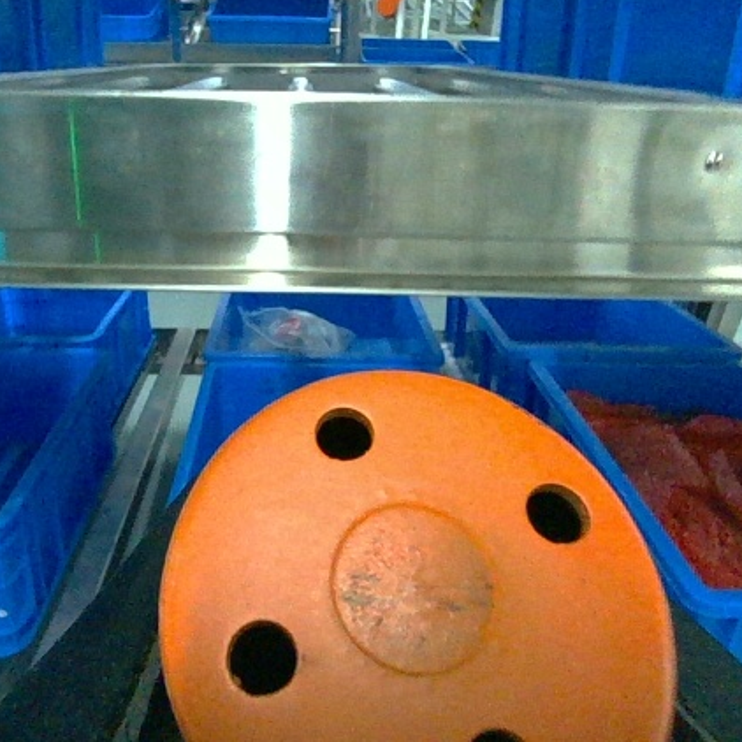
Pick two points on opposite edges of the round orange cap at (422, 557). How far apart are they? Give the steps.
Physical span ≈ 4.5 cm
Edge pixels: (169, 557), (649, 557)
Span in the image = 649 - 169 = 480 px
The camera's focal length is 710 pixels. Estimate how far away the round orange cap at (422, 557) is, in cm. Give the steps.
Distance from the camera = focal length · physical span / span in the image = 710 · 4.5 / 480 = 6.7 cm
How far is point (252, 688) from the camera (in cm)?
6.4
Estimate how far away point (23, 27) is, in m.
0.759
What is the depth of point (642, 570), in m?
0.065
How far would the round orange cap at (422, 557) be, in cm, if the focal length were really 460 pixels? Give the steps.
Distance from the camera = focal length · physical span / span in the image = 460 · 4.5 / 480 = 4.3 cm
